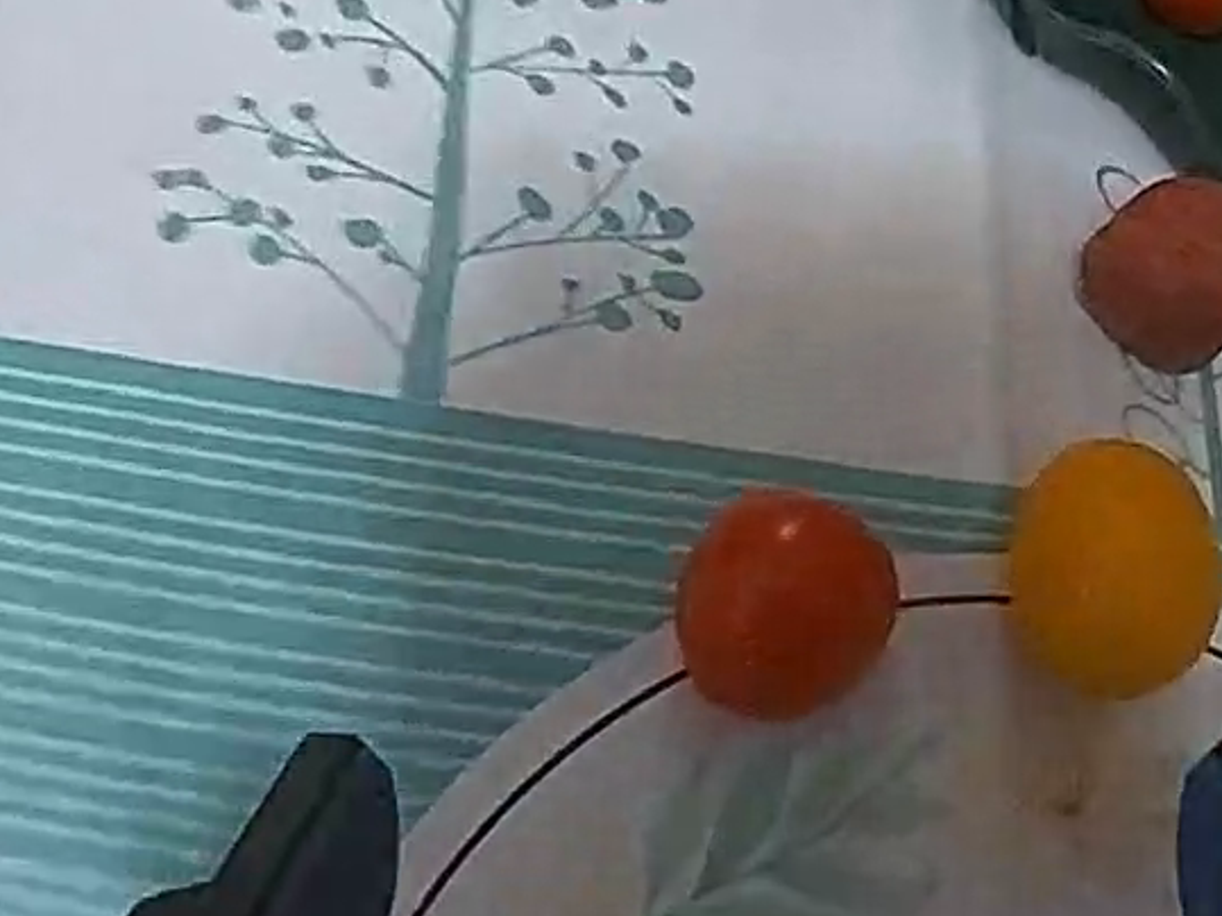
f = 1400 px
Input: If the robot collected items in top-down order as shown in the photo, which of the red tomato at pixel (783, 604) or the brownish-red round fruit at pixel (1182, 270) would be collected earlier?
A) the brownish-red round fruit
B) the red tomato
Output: A
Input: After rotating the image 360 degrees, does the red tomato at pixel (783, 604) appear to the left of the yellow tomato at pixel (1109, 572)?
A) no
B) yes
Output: B
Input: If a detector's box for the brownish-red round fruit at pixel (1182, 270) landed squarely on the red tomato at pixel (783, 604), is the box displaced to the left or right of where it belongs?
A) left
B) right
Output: A
